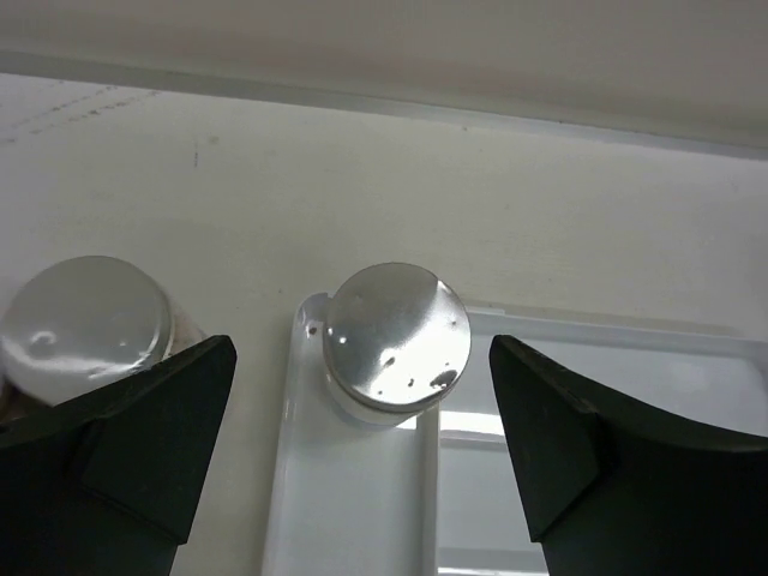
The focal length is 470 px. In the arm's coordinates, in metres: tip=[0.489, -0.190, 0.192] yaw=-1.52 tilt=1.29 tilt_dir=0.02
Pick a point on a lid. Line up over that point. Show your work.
Lid: at (396, 335)
Where the gripper would land: (353, 368)
Error right in the image ≈ 0.016 m
Error up in the image ≈ 0.013 m
Image right, in the arm's axes = (cos(yaw), sin(yaw)) = (cos(-1.52), sin(-1.52)) = (0.051, -0.999)
Image up, in the arm's axes = (-sin(yaw), cos(yaw)) = (0.999, 0.051)
Move = error right × image right + error up × image up = 0.016 × (0.051, -0.999) + 0.013 × (0.999, 0.051) = (0.014, -0.015) m
Target = tip + move = (0.489, -0.190) + (0.014, -0.015) = (0.503, -0.205) m
Distance to move = √(0.014² + (-0.015)²) = 0.021 m
Lined up before the move (within 0.02 m)? 0.021 ≥ 0.02, so no
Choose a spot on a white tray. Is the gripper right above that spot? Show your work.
White tray: at (417, 497)
Where the gripper would land: (353, 368)
Error right in the image ≈ 0.054 m
Error up in the image ≈ -0.045 m
Image right, in the arm's axes = (cos(yaw), sin(yaw)) = (cos(-1.52), sin(-1.52)) = (0.051, -0.999)
Image up, in the arm's axes = (-sin(yaw), cos(yaw)) = (0.999, 0.051)
Move = error right × image right + error up × image up = 0.054 × (0.051, -0.999) + (-0.045) × (0.999, 0.051) = (-0.042, -0.056) m
Target = tip + move = (0.489, -0.190) + (-0.042, -0.056) = (0.447, -0.246) m
Distance to move = √((-0.042)² + (-0.056)²) = 0.070 m
Lined up (within 0.02 m)? 0.070 ≥ 0.02, so no
